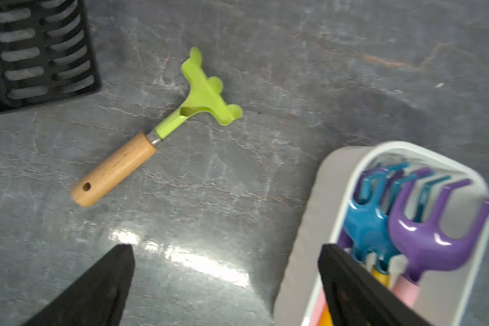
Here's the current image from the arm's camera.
The horizontal and vertical correction to target the black slotted scoop at (17,51) is 7 inches left and 3 inches up.
The approach-axis offset between the TCP and the wooden handle at (131,155) is 4 inches.
With the gripper as reference, the wooden handle at (131,155) sits to the left.
Along the gripper's pointing direction, the black slotted scoop at (17,51) lies ahead of the fingertips by 5 inches.
